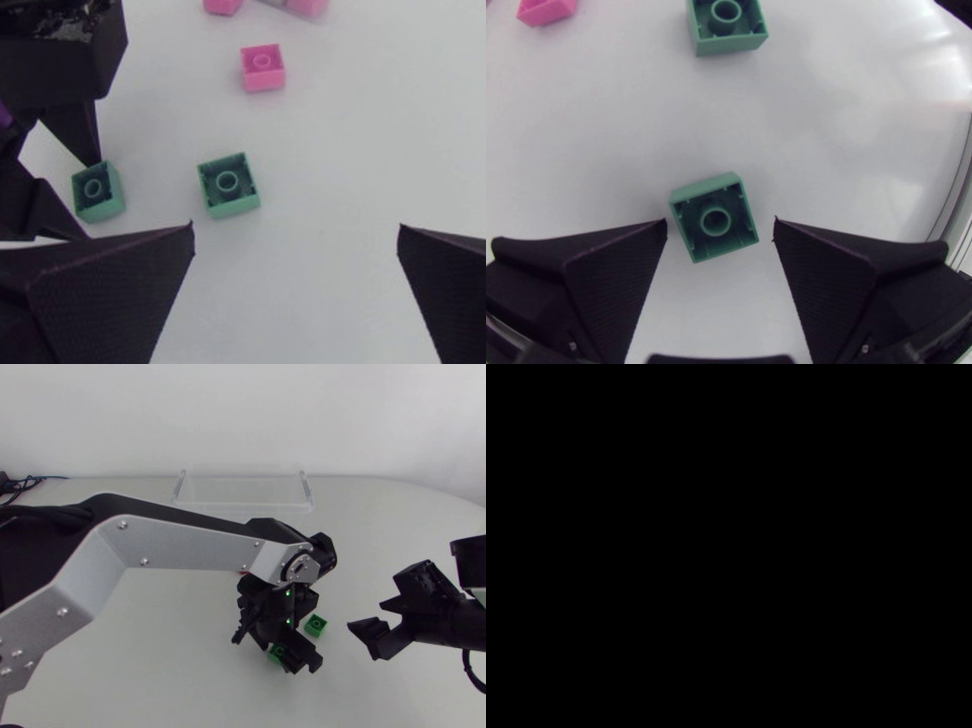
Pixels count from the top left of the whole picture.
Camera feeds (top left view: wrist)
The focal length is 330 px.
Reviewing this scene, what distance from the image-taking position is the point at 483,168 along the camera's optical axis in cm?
20.3

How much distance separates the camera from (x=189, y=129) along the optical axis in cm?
24.6

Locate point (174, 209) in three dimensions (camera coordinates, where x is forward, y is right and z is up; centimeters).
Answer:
(21.9, -4.6, -1.9)

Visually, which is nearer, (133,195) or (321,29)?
(133,195)

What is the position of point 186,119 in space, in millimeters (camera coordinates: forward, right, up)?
(251, -44, 47)

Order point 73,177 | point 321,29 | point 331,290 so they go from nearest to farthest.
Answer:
point 331,290, point 73,177, point 321,29

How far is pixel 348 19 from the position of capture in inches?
11.28

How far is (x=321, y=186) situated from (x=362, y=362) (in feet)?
0.382

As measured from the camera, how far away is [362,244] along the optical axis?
19.4 cm

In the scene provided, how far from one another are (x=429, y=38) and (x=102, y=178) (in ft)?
1.043

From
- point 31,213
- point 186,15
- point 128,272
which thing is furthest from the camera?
point 186,15

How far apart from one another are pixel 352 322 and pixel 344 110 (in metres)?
0.153

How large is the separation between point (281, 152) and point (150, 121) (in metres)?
0.107

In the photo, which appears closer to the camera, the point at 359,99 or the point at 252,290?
the point at 252,290

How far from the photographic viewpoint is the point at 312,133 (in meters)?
0.233

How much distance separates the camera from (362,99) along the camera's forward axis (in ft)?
0.793

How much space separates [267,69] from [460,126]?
0.162 m

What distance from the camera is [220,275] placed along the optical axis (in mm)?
197

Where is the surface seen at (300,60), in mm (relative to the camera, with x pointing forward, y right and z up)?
(266, 47, 103)

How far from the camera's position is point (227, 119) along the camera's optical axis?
0.246 meters

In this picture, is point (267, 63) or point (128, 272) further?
point (267, 63)

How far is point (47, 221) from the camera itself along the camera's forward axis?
15.4cm

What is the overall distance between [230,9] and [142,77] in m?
0.108
